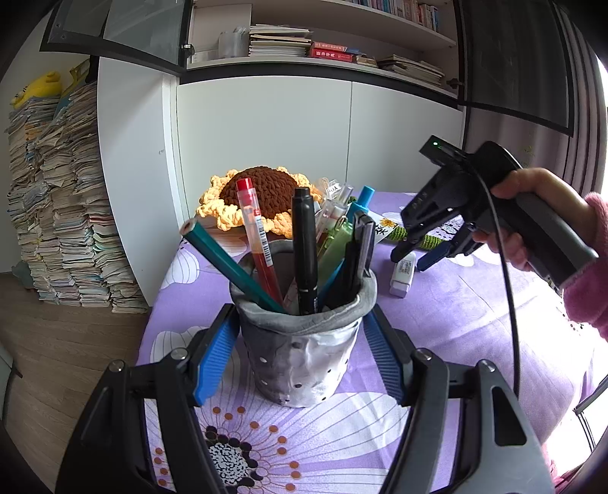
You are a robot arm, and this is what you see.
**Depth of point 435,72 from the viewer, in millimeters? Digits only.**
661

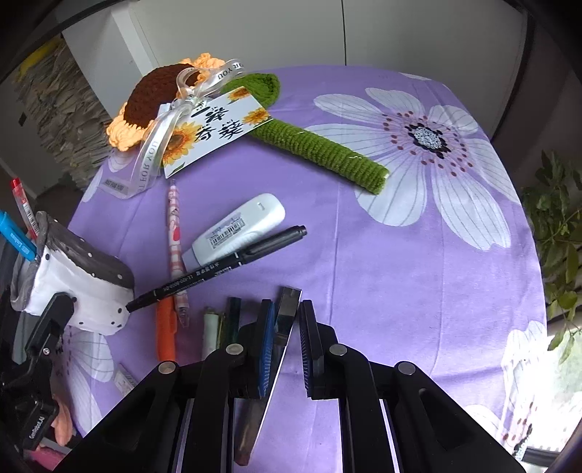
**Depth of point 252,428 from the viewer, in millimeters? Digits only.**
96

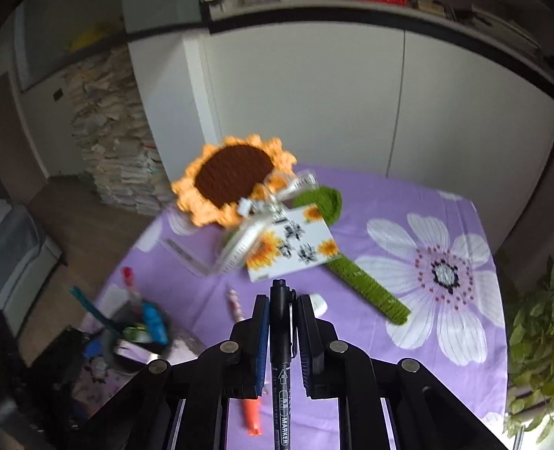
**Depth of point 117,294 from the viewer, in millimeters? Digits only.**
275

